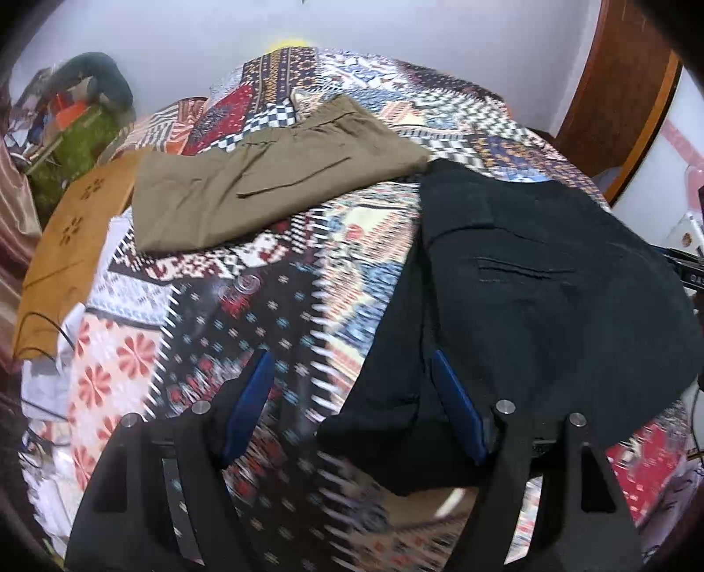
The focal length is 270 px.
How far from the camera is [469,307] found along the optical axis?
0.447ft

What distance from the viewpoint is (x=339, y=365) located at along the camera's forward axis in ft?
0.450

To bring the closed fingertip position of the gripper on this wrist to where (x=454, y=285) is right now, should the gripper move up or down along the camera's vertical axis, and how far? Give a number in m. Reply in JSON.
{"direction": "up", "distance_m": 0.034}

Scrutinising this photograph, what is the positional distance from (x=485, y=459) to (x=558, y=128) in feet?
8.500

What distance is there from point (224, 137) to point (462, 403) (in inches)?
17.93

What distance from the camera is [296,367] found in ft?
0.476

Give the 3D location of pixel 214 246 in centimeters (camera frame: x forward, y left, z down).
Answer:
(23.3, 13.3, -3.6)

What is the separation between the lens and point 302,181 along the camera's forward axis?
0.230 metres

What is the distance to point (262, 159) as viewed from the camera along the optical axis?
0.272 metres

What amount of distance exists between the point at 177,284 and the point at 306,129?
0.761ft

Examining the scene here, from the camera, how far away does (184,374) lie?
0.534 ft

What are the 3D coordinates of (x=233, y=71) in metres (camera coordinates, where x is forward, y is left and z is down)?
(0.482, 0.309, -0.547)

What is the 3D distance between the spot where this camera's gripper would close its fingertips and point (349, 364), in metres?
0.010

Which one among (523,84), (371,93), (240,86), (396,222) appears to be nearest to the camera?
(396,222)

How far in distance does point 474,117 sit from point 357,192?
1.092 feet

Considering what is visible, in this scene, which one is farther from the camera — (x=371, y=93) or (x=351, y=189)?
(x=371, y=93)

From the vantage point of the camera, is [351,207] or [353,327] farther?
[351,207]

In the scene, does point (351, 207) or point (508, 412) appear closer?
point (508, 412)

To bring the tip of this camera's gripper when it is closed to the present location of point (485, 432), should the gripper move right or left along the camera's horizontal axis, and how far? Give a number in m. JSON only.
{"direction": "right", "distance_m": 0.037}

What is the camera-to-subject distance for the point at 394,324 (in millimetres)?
148

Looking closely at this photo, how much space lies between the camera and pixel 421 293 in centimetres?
15.8

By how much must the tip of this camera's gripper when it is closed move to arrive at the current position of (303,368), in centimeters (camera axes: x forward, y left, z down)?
(1.2, 2.7, 1.2)

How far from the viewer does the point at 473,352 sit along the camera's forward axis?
0.403 feet

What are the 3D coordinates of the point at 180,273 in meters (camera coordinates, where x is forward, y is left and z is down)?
(0.213, 0.160, -0.010)

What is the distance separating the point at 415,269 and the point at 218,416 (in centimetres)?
14.1

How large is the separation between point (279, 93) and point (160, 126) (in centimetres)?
50.2

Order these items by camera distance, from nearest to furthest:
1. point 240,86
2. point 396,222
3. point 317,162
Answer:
point 396,222 → point 317,162 → point 240,86
